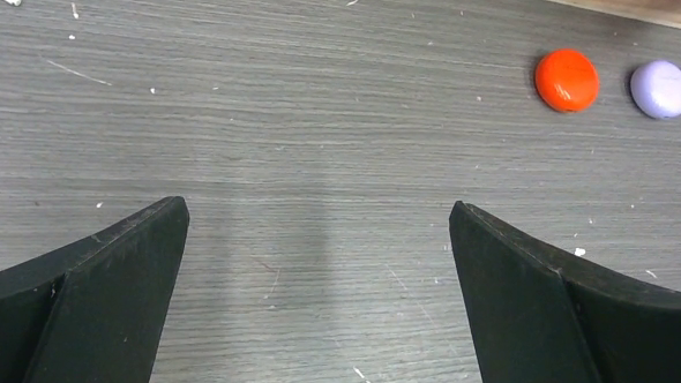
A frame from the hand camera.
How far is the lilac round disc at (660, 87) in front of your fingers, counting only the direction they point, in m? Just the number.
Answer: 0.190
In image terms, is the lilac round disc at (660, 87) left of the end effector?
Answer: Nope.
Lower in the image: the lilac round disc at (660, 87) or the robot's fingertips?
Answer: The robot's fingertips.
